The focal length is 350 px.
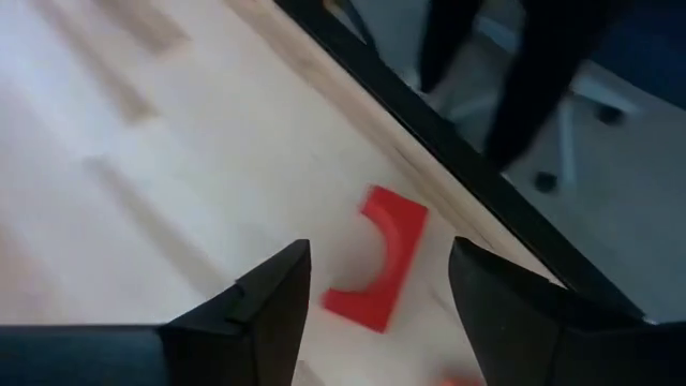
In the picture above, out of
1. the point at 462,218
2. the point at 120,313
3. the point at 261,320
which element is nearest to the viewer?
the point at 261,320

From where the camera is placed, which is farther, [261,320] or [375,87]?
[375,87]

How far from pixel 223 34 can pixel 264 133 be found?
0.233ft

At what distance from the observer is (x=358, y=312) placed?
173mm

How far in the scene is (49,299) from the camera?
16.3 cm

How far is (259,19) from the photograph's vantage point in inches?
8.57

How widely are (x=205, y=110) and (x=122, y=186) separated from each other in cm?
5.9

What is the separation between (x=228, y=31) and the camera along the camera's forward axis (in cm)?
21.3

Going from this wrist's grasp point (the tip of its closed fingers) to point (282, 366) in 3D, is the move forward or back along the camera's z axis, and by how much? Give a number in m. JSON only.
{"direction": "back", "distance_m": 0.032}

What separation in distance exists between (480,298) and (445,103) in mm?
153

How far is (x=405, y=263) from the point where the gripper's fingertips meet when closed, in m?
0.074

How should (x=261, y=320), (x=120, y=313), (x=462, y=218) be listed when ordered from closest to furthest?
(x=261, y=320) → (x=120, y=313) → (x=462, y=218)

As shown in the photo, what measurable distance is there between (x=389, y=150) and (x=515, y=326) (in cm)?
14.4

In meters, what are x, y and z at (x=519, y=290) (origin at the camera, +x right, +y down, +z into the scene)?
(0.035, 0.019, 0.070)

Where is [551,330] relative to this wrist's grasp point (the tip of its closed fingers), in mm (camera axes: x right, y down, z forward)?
(25, 4, -50)

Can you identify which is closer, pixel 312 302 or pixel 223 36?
pixel 312 302

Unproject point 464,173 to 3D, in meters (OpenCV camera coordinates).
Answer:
(0.070, -0.014, 0.205)

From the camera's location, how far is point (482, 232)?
0.197m

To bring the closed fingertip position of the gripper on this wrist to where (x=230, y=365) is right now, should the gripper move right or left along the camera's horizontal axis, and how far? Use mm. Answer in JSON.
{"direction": "left", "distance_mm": 27}

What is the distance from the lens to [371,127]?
20.7cm

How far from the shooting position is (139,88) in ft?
0.644

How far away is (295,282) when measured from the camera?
0.085 meters

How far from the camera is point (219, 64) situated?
20.6 centimetres

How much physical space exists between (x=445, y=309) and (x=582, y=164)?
126 millimetres

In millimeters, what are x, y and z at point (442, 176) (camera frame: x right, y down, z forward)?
(56, -12, 204)

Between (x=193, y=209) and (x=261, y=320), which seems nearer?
(x=261, y=320)

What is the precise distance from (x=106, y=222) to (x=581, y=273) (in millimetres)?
258
